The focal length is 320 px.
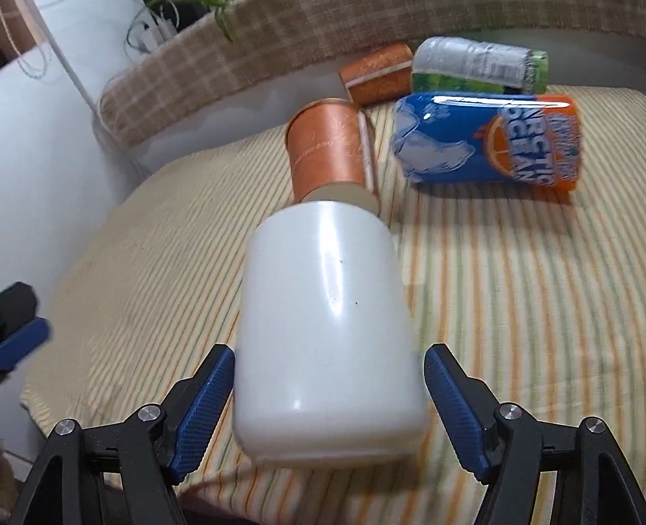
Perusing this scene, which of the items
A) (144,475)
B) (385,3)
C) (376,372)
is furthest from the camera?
(385,3)

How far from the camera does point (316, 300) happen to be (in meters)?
0.10

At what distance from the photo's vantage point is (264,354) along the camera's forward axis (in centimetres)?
9.8

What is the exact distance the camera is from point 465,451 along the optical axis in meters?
0.07

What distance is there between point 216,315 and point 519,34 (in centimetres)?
44.5

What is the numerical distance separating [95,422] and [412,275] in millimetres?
263

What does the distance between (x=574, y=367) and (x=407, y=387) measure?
89 mm

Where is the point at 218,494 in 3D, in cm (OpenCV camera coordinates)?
(-5.5, 11.9, 12.5)

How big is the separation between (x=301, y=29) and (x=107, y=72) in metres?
0.46

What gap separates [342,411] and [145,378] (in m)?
0.18

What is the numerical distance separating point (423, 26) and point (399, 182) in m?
0.24

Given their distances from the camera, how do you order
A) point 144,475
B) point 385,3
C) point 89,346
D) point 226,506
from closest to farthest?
point 144,475 < point 226,506 < point 89,346 < point 385,3

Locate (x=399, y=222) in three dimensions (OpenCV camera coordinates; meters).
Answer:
(0.050, -0.027, 0.205)

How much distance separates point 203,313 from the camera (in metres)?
0.22

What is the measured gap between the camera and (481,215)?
0.597 feet

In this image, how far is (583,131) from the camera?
0.19 metres

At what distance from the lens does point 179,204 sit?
1.178 ft

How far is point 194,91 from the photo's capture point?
0.41 metres

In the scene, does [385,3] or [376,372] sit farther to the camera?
[385,3]

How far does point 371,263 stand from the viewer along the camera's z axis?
118mm

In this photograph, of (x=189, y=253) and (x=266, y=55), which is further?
(x=266, y=55)

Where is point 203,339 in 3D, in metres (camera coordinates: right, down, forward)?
(-0.081, 0.052, 0.201)

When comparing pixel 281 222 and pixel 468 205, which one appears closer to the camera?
pixel 281 222
